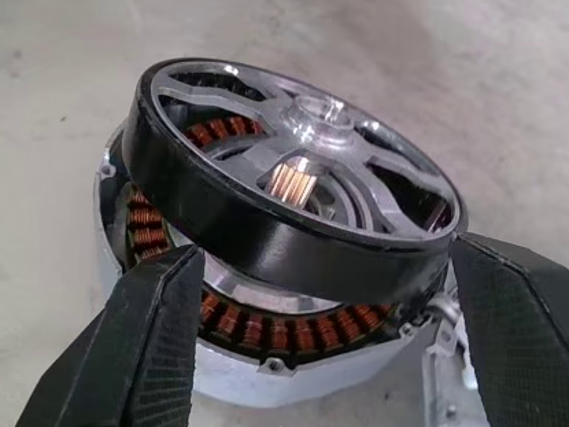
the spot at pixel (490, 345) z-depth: 8.3 cm
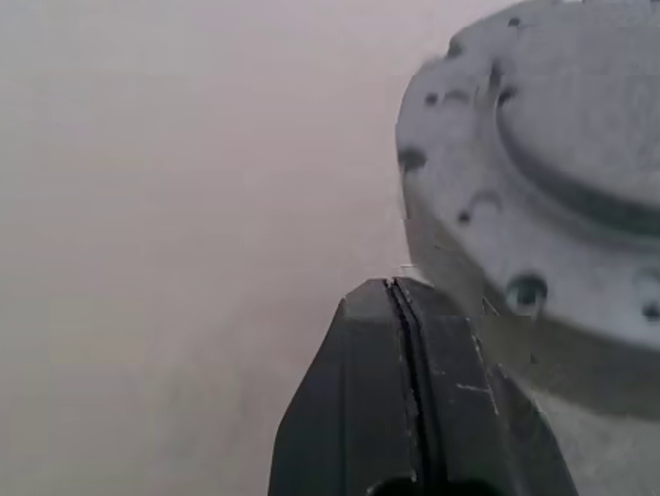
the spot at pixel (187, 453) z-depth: 15.9 cm
